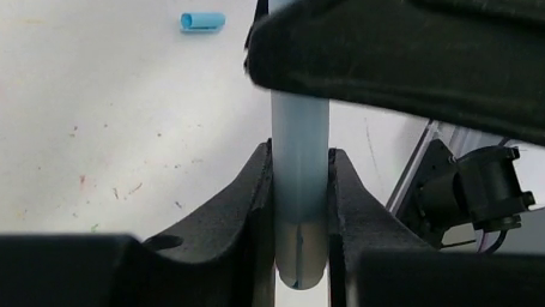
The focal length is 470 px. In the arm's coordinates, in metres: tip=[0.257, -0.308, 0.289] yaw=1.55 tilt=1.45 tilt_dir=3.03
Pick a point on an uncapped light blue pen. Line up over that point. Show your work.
Uncapped light blue pen: at (301, 110)
Spot straight below the gripper: (307, 157)
Gap right in the image ≈ -0.027 m
Gap up in the image ≈ -0.009 m (as if seen from straight overhead; perspective puts the point's pixel above the landing spot)
Image right, in the arm's axes = (cos(yaw), sin(yaw)) = (cos(1.55), sin(1.55)) = (0.021, 1.000)
Image up, in the arm's axes = (-sin(yaw), cos(yaw)) = (-1.000, 0.021)
Move = gap right * image right + gap up * image up = -0.027 * (0.021, 1.000) + (-0.009) * (-1.000, 0.021) = (0.008, -0.027) m
New position = tip + move = (0.257, -0.308) + (0.008, -0.027) = (0.265, -0.335) m
Distance to move = sqrt(0.008^2 + (-0.027)^2) = 0.028 m
Lined up already (within 0.02 m)? 0.028 >= 0.02, so no
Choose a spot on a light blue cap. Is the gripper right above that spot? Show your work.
Light blue cap: at (203, 22)
Spot straight below the gripper: (307, 157)
Gap right in the image ≈ 0.037 m (as if seen from straight overhead; perspective puts the point's pixel left of the landing spot)
Gap up in the image ≈ 0.243 m
Image right, in the arm's axes = (cos(yaw), sin(yaw)) = (cos(1.55), sin(1.55)) = (0.021, 1.000)
Image up, in the arm's axes = (-sin(yaw), cos(yaw)) = (-1.000, 0.021)
Move = gap right * image right + gap up * image up = 0.037 * (0.021, 1.000) + 0.243 * (-1.000, 0.021) = (-0.242, 0.042) m
New position = tip + move = (0.257, -0.308) + (-0.242, 0.042) = (0.015, -0.266) m
Distance to move = sqrt((-0.242)^2 + 0.042^2) = 0.246 m
Lined up (within 0.02 m)? 0.246 >= 0.02, so no
